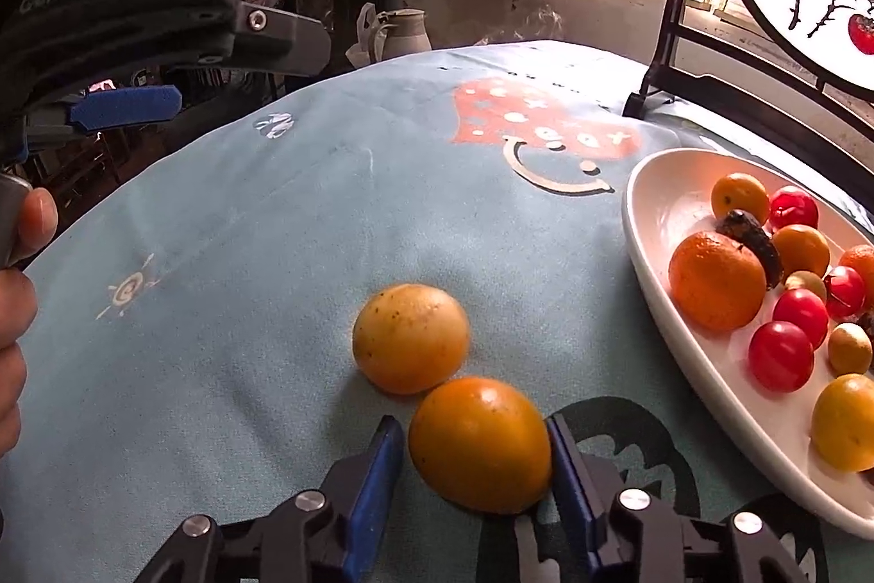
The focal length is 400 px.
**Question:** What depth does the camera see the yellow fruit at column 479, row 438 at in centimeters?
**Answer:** I'd estimate 9.6 centimeters.

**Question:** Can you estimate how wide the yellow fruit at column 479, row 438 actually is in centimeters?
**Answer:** Around 3.8 centimeters across.

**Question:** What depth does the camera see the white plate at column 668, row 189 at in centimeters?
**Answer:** 19.7 centimeters or so.

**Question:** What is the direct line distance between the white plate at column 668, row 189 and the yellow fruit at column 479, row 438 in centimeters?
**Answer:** Roughly 18.3 centimeters.

